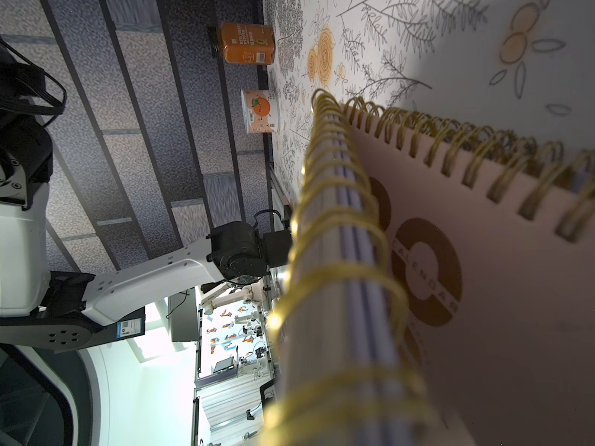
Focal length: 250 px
[request] The spot at (294, 135) or the little tub seen at (260, 112), farther from camera? Format: JSON
[reply] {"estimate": "little tub seen at (260, 112)"}
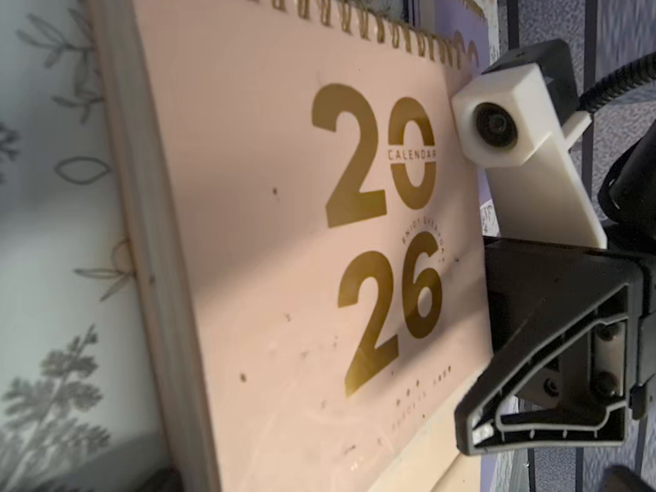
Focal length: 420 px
[request] The spot at (634, 28) or the peach calendar seen at (273, 458), farther from camera? Format: JSON
[reply] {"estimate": "spot at (634, 28)"}
